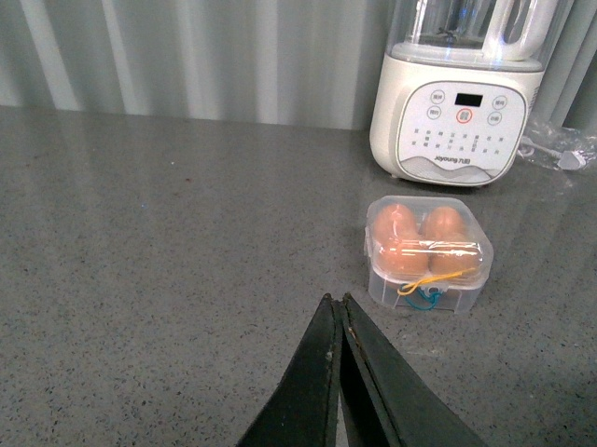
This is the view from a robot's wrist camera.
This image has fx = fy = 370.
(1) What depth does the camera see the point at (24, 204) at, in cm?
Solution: Approximately 45.0 cm.
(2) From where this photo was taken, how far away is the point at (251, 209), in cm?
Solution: 46.4 cm.
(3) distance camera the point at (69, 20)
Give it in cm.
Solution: It's 69.7 cm away.
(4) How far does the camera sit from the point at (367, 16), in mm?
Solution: Roughly 658 mm.
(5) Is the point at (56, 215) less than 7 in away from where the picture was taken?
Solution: Nope
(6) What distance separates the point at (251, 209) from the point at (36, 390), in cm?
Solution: Approximately 28.1 cm.
